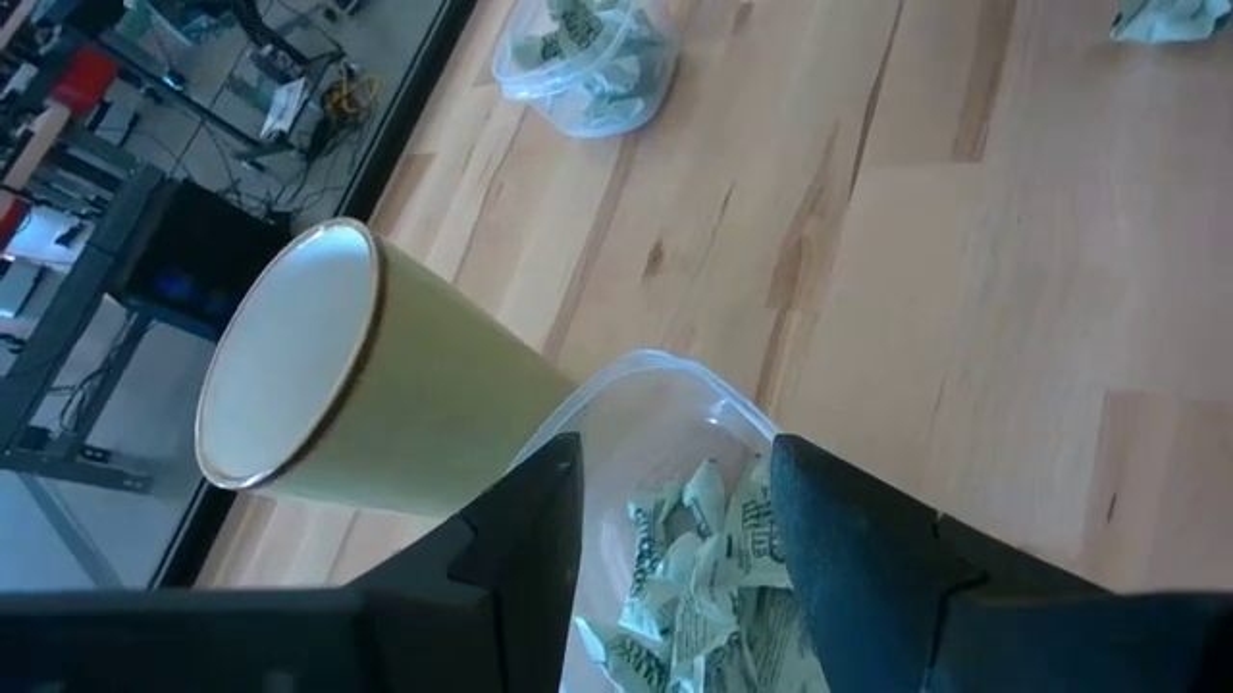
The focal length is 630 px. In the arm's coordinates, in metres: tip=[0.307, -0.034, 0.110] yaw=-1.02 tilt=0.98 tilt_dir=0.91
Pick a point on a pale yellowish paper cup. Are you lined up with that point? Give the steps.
Pale yellowish paper cup: pixel (347, 393)
Going straight down, the gripper lands at: (825, 576)
Offset right in the picture ≈ -0.101 m
Offset up in the picture ≈ 0.040 m
Picture right, in the arm's axes = (cos(yaw), sin(yaw)) = (cos(-1.02), sin(-1.02)) = (0.523, -0.852)
Picture up, in the arm's axes = (-sin(yaw), cos(yaw)) = (0.852, 0.523)
Move = offset right × picture right + offset up × picture up = -0.101 × (0.523, -0.852) + 0.040 × (0.852, 0.523) = (-0.019, 0.107) m
Target = tip + move = (0.307, -0.034) + (-0.019, 0.107) = (0.288, 0.073) m
Length of the move = √((-0.019)² + 0.107²) = 0.109 m
Lined up (within 0.02 m)? 0.109 ≥ 0.02, so no
